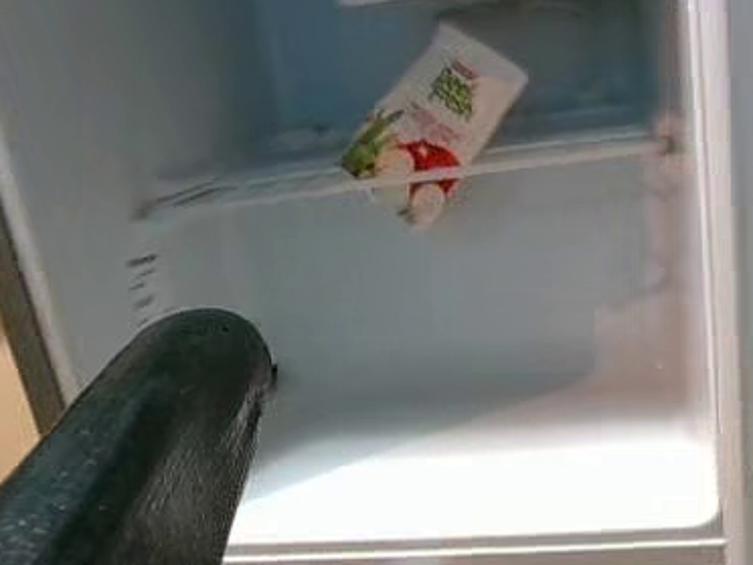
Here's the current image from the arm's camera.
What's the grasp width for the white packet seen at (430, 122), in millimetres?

~73 millimetres

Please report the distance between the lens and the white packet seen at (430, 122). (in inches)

~21.1 inches

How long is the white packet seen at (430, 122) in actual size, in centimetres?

~11.2 centimetres

